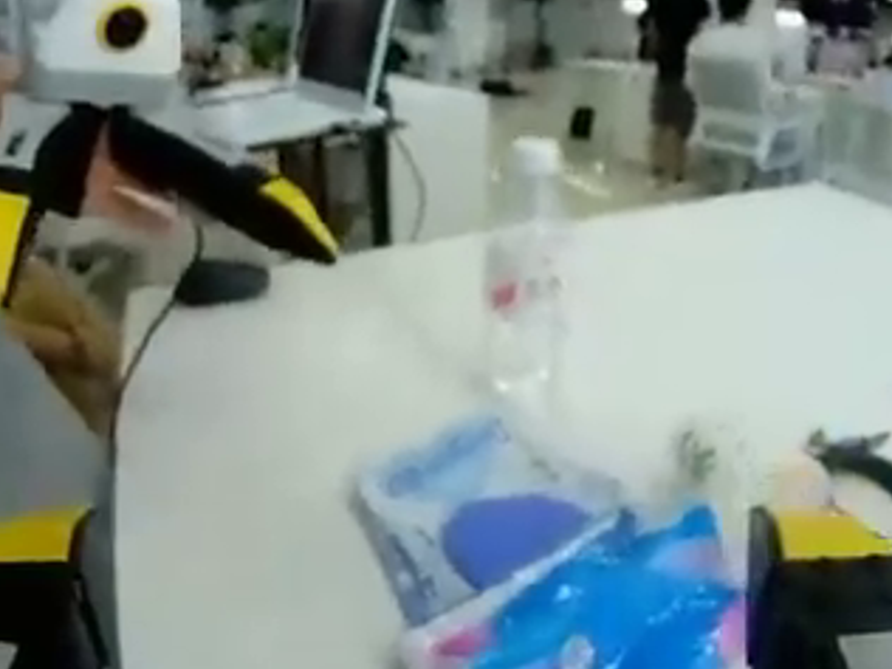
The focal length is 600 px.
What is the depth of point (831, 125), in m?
2.661
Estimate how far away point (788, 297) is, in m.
0.545
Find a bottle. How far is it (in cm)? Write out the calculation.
Pixel: (529, 241)
Edges: (486, 273), (562, 276)
Apparent size = sqrt((562 - 486)^2 + (276 - 273)^2) = 76 px
True size: about 5.0 cm
Distance = focal length * true size / apparent size = 600 * 5.0 / 76 = 39.5 cm
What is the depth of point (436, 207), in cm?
221.6
